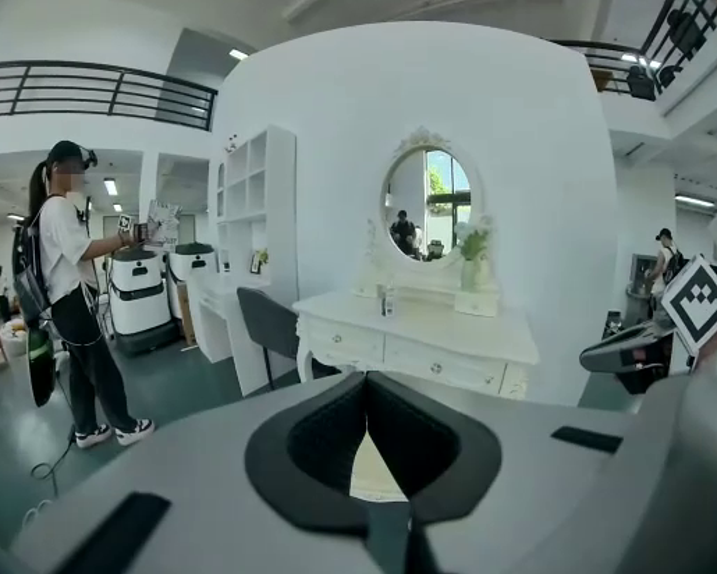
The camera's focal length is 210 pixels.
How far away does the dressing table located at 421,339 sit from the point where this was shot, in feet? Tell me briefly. The camera is separated from the dressing table located at 421,339 by 2.1 feet.
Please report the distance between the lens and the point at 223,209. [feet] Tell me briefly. The z-distance from the camera to the point at 223,209 is 5.5 feet.
